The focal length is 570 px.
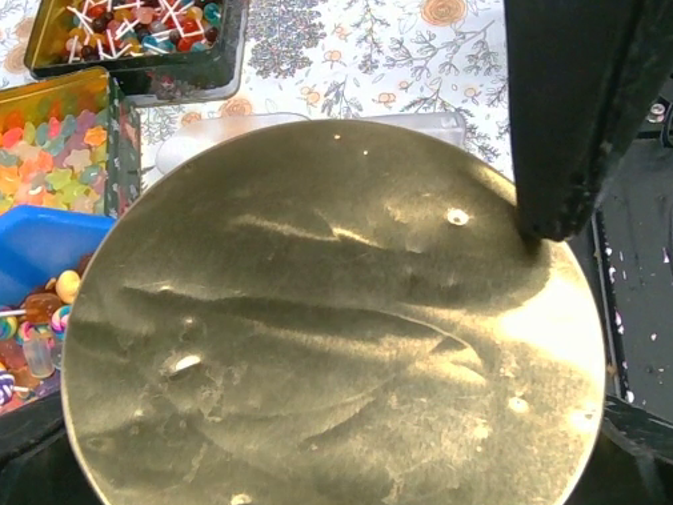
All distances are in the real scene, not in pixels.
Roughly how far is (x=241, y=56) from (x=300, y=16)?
0.068 meters

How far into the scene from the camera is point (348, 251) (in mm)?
92

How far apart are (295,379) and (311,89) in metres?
0.445

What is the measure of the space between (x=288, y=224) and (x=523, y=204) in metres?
0.038

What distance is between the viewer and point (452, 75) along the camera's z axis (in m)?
0.481

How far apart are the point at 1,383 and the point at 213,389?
0.353 metres

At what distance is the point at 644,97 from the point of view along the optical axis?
0.072 m

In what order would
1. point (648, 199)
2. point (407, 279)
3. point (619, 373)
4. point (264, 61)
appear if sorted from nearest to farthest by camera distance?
point (407, 279) → point (619, 373) → point (648, 199) → point (264, 61)

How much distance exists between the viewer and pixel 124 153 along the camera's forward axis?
46.2 cm

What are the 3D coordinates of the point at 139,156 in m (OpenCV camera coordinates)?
(-0.166, -0.081, 0.490)

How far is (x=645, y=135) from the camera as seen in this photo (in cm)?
42.2

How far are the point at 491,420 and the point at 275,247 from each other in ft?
0.138

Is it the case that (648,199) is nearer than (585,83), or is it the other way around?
(585,83)

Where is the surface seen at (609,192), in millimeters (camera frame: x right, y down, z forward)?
(198, -43, 411)

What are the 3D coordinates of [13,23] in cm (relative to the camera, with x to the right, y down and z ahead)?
(-33.0, -23.4, 59.9)

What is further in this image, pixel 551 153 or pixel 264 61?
pixel 264 61

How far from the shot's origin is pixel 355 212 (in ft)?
0.316

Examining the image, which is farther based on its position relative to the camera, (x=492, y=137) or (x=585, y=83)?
(x=492, y=137)

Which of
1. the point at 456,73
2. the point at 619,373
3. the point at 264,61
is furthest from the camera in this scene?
the point at 264,61

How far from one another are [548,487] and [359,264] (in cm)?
4.2

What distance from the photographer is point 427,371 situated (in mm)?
82

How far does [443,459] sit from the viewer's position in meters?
0.075

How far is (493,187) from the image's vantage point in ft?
0.324
